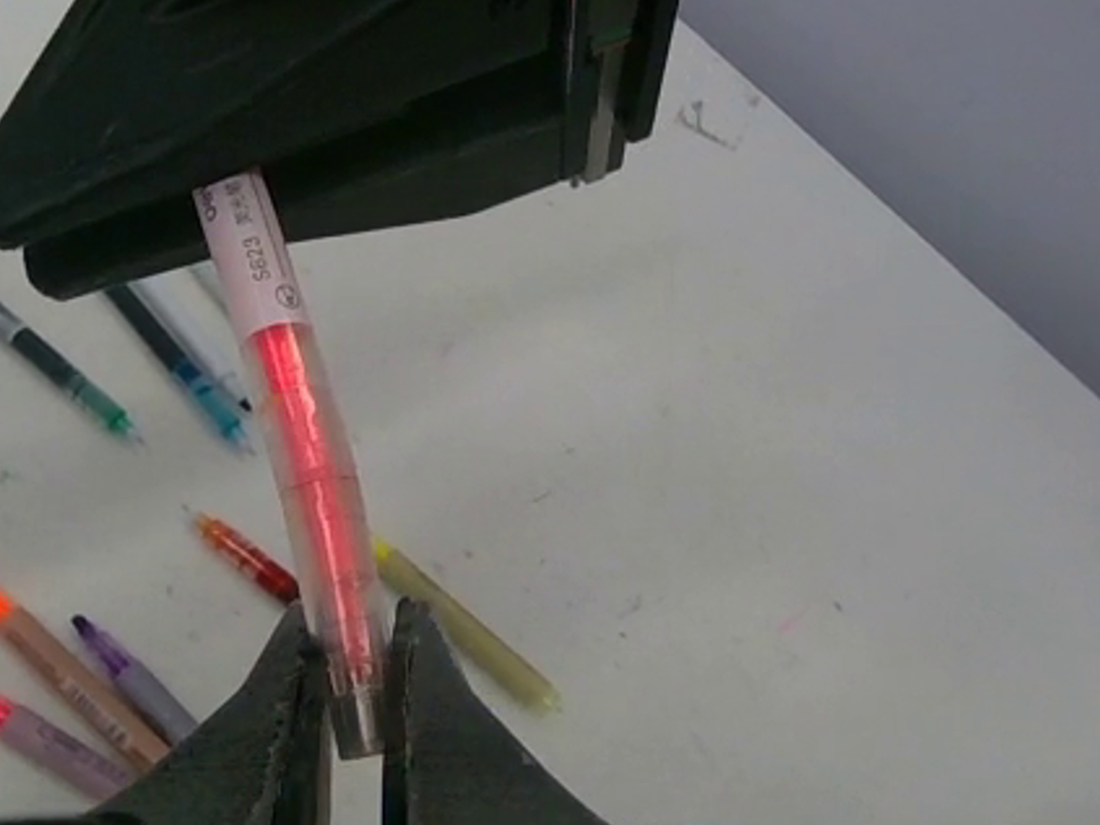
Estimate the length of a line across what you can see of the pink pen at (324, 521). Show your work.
Actual size ≈ 8.0 cm
Edges: (235, 179), (381, 740)
Size in the image = √((381 − 235)² + (740 − 179)²) = 580 px
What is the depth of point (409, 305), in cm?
46.6
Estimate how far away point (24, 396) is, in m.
0.370
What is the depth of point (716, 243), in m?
0.577
